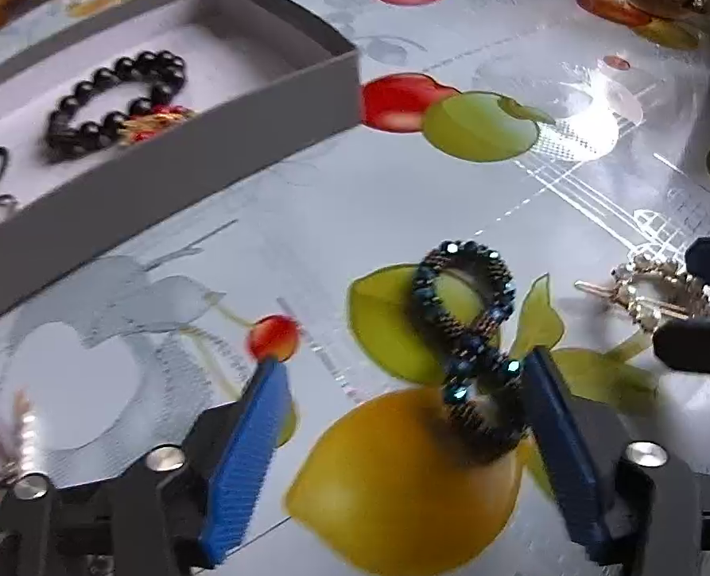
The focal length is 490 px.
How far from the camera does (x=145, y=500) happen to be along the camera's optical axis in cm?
6.8

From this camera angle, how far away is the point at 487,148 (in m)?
0.19

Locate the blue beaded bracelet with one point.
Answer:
[470, 343]

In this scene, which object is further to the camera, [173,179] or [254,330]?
[173,179]

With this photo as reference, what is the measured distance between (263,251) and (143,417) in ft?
0.23

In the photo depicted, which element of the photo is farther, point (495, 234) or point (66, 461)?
point (495, 234)

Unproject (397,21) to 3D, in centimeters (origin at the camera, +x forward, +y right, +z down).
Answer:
(27.3, 2.4, -16.6)

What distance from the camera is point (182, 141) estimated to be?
0.16m

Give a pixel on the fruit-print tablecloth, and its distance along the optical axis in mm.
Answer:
(565, 97), 212 mm

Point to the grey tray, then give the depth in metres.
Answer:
[279, 97], 0.174 metres

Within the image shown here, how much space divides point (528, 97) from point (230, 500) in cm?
21.5

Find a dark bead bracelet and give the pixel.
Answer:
(120,105)

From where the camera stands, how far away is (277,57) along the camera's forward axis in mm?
247

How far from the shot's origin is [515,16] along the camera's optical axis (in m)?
0.27

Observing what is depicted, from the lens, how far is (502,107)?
0.687 ft

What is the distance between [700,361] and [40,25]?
567mm

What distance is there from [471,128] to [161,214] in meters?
0.14

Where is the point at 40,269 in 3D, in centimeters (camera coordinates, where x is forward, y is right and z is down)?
(16.1, -12.1, -0.4)

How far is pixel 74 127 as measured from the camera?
0.23 metres

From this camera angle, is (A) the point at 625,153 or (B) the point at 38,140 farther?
(B) the point at 38,140

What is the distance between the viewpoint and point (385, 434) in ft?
0.42
